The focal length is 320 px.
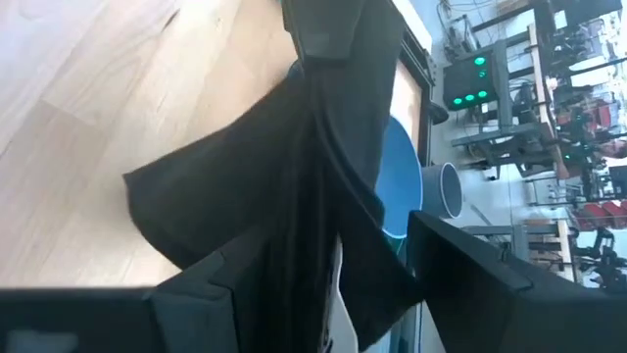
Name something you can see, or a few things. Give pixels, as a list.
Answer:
- hanging cloth (295, 176)

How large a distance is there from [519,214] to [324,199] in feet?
14.614

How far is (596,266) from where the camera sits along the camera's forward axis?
8.549 feet

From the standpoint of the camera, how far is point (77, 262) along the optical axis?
8.12 inches

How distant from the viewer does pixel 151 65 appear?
262 mm

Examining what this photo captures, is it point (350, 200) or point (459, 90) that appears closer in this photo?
point (350, 200)

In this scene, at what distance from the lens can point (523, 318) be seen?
56 mm

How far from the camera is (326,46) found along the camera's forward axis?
0.300ft

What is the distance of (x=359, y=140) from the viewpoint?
9.3 centimetres

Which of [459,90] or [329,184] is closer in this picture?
[329,184]

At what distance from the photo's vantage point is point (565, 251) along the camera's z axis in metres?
2.688

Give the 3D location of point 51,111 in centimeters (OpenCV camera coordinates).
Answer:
(-17.3, -4.3, 20.8)

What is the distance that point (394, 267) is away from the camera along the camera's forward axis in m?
0.094

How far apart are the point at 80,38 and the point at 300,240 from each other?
241 millimetres

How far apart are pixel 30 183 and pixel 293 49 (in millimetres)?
302

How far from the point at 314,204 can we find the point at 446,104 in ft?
12.570

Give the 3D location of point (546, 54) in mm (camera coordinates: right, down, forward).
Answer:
(2532, -1320, 3423)
